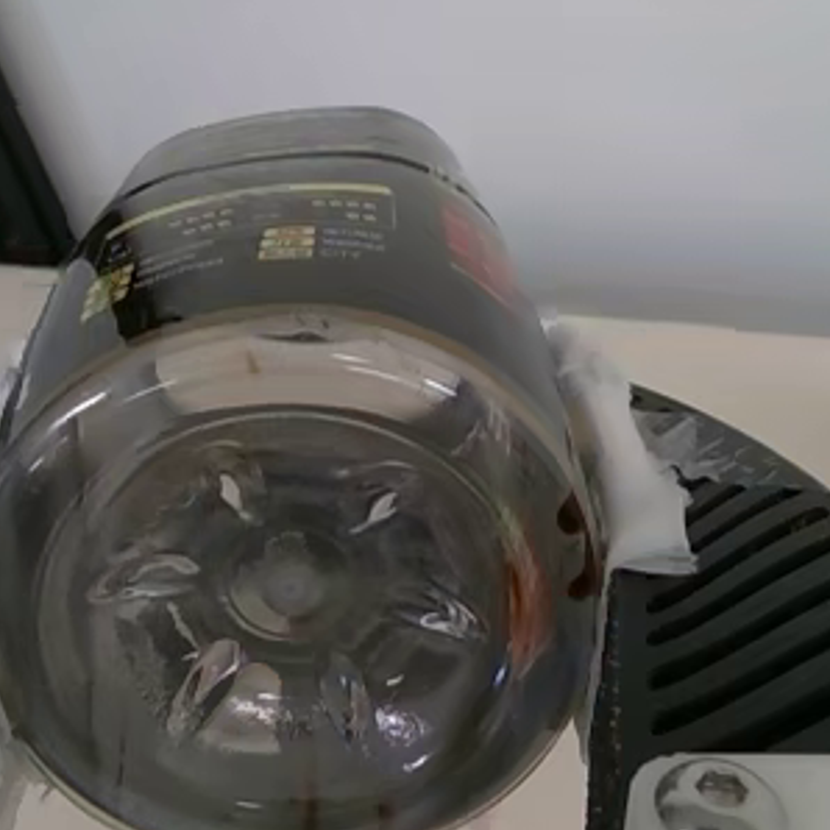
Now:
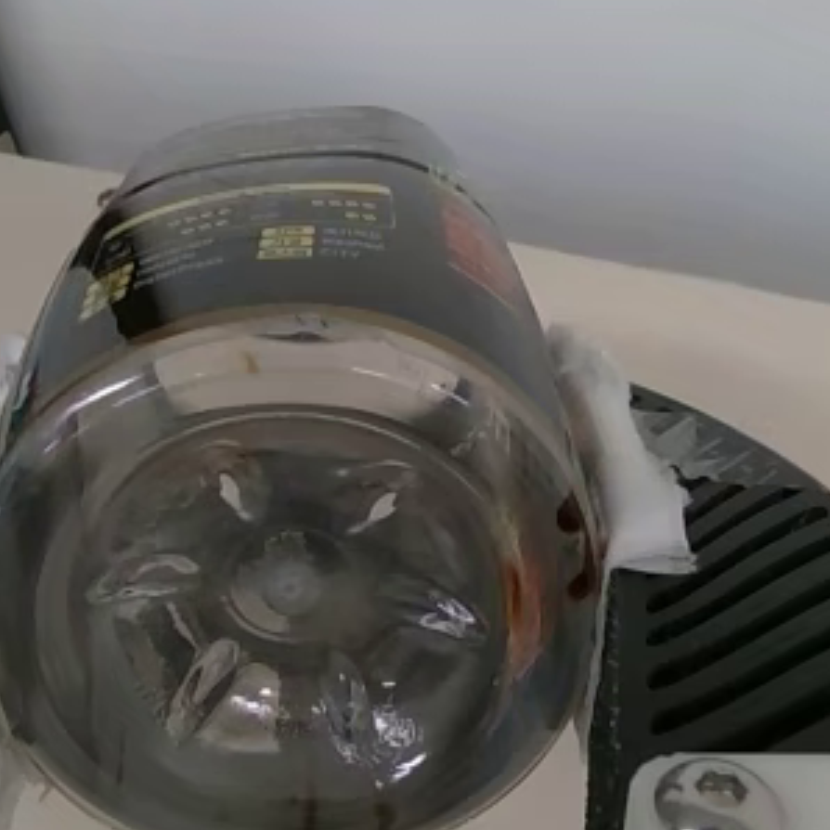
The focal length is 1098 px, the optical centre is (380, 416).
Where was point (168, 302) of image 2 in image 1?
on the gripper
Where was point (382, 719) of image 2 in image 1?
moved
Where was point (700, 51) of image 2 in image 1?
[635, 144]
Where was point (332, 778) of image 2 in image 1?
moved
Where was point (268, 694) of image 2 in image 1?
moved
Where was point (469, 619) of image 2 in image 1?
moved
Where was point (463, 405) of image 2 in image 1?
moved
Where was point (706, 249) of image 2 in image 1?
[660, 290]
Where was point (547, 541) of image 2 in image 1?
moved
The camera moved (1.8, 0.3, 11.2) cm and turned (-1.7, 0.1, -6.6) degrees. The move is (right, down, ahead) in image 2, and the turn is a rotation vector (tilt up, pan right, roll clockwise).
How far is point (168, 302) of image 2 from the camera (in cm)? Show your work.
In image 1: it moves with the camera, so can't triangulate
Depth by eye ≈ 9.3 cm
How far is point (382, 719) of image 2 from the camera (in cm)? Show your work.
In image 1: it moved, so can't triangulate
Depth by eye ≈ 9.9 cm
